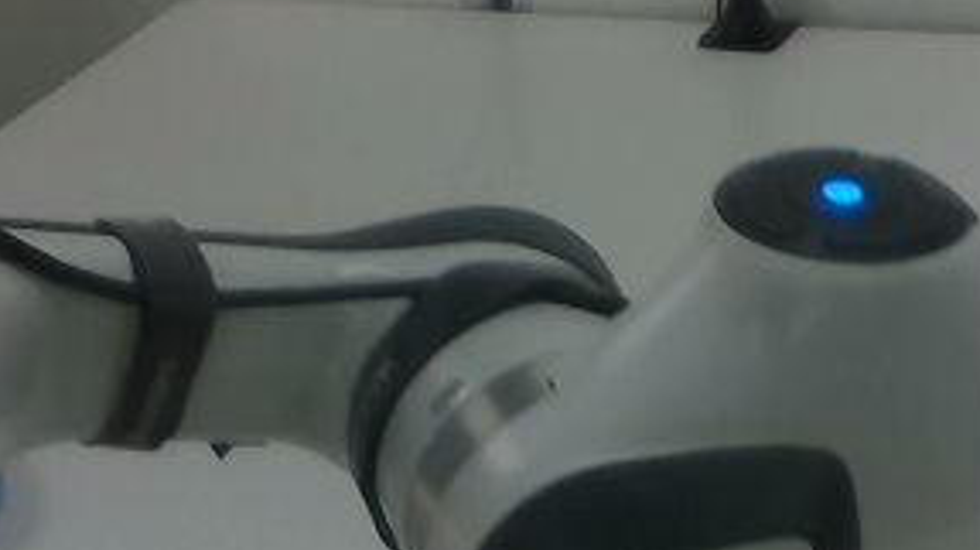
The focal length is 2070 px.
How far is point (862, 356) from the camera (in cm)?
53.3
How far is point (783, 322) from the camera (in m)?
0.53
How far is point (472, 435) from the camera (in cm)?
55.1
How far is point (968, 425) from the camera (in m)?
0.55
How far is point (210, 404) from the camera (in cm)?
59.9
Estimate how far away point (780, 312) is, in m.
0.53
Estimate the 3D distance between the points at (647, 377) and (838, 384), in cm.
5.0
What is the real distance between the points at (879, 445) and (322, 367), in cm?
16.8
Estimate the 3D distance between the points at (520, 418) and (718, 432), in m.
0.05
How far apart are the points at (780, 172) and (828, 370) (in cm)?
6.1
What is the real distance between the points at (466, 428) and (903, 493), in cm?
11.9
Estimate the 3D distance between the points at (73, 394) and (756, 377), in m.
0.19
